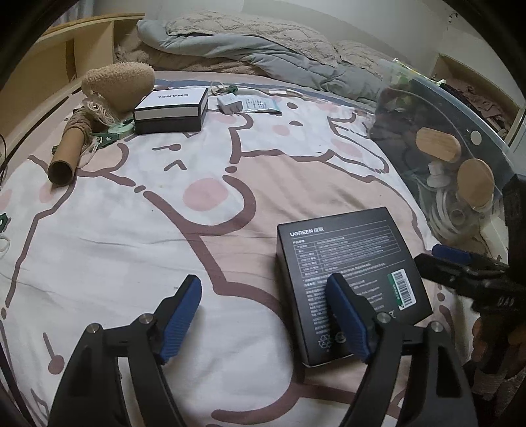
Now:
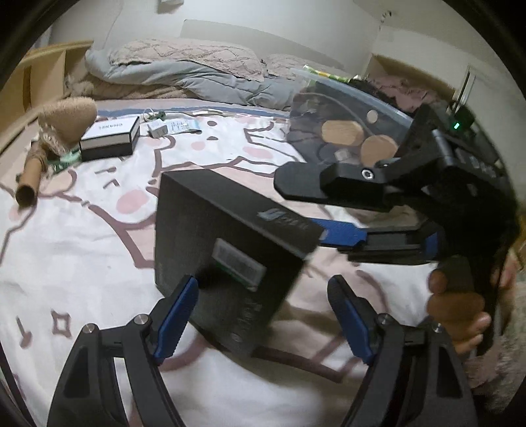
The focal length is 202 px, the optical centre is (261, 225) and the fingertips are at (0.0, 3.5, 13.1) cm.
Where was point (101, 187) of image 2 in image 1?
[161, 168]
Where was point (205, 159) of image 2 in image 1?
[292, 147]
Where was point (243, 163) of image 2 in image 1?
[335, 159]
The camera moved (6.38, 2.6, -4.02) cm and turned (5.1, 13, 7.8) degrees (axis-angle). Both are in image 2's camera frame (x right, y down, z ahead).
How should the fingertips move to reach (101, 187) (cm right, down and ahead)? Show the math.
In image 1: (161, 168)
Lens distortion: too large to triangulate
Depth ≈ 22.4 cm
Right of the camera ≈ -23.4 cm
Down from the camera ≈ -5.6 cm
Offset = (right, down, depth) - fingertips = (-23.4, -5.6, 22.4) - (0.0, 3.5, 13.1) = (-23.4, -9.1, 9.3) cm
Between the fingers? no
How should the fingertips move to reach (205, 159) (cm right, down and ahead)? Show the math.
In image 1: (292, 147)
Lens distortion: too large to triangulate
Depth ≈ 32.4 cm
Right of the camera ≈ -9.6 cm
Down from the camera ≈ -11.3 cm
Offset = (right, down, depth) - fingertips = (-9.6, -11.3, 32.4) - (0.0, 3.5, 13.1) = (-9.6, -14.8, 19.3) cm
Between the fingers? no
